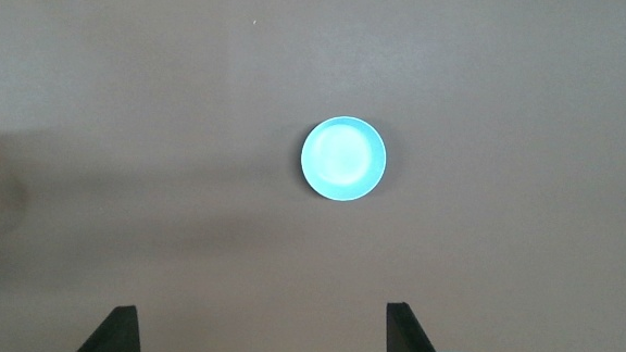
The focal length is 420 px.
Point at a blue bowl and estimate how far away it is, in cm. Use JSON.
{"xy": [345, 155], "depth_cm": 63.7}
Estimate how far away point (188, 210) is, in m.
0.657
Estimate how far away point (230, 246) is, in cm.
66.2
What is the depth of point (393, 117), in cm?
63.2
